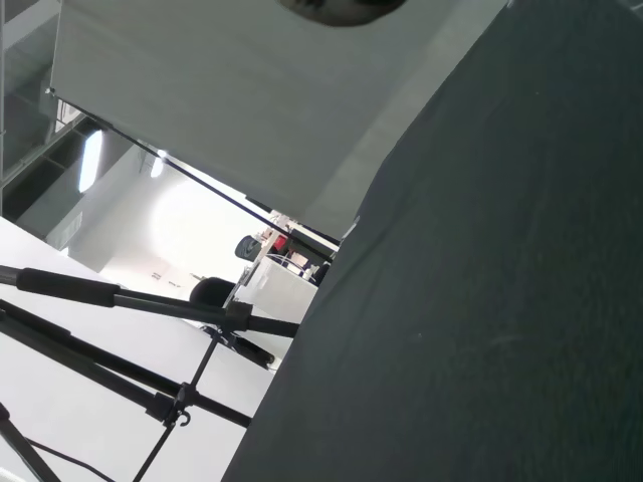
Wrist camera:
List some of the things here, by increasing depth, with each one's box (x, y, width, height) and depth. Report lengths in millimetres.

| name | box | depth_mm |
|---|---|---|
| black tripod | [0, 266, 298, 216] | 891 |
| white desk | [0, 219, 272, 263] | 2315 |
| black office chair | [235, 235, 26, 27] | 6546 |
| ceiling light | [78, 131, 24, 62] | 7075 |

